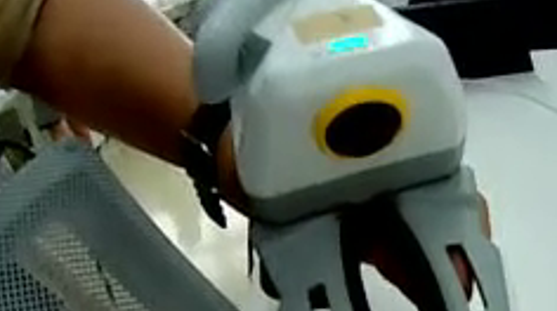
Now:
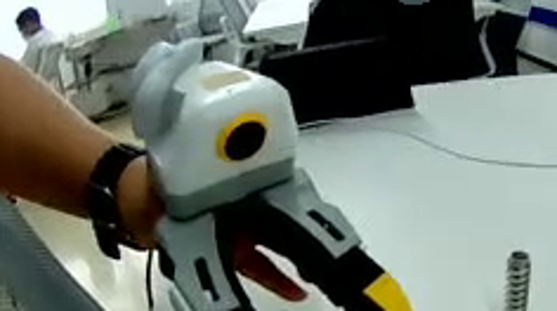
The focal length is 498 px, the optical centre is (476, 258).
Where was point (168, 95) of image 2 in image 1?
moved
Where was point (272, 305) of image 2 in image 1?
hidden
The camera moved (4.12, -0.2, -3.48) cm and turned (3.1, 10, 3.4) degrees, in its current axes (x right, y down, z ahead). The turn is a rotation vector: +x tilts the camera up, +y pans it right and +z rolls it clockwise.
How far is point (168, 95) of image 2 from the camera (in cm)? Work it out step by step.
In image 1: it moved, so can't triangulate
Depth by eye ≈ 19.1 cm
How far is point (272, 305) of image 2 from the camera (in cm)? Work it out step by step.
In image 1: hidden, so can't triangulate
Depth by eye ≈ 34.8 cm
